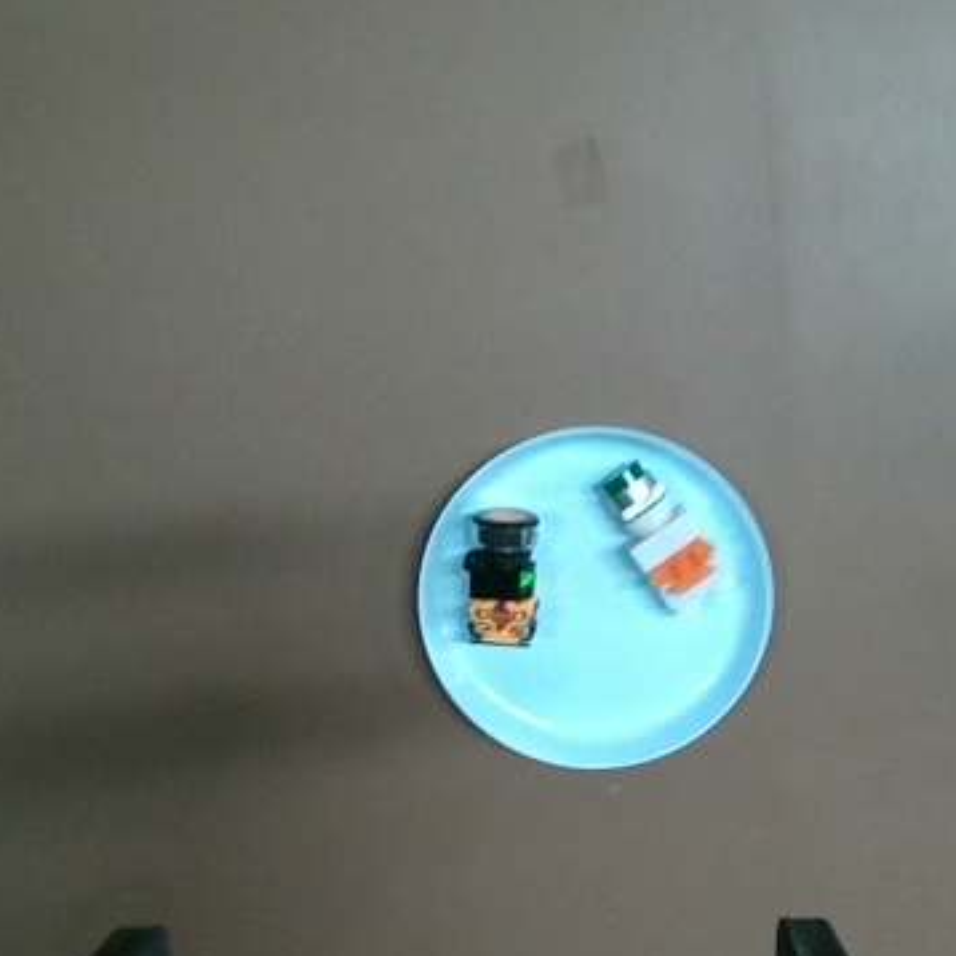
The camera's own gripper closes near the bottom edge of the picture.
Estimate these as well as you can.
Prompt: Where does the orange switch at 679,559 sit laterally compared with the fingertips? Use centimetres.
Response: right 7.7 centimetres

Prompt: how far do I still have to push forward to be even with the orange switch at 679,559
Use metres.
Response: 0.363 metres

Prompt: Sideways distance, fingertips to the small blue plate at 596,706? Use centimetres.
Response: right 3.8 centimetres

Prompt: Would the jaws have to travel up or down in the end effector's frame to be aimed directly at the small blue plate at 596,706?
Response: down

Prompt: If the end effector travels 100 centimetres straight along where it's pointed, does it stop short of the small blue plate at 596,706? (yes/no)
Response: no

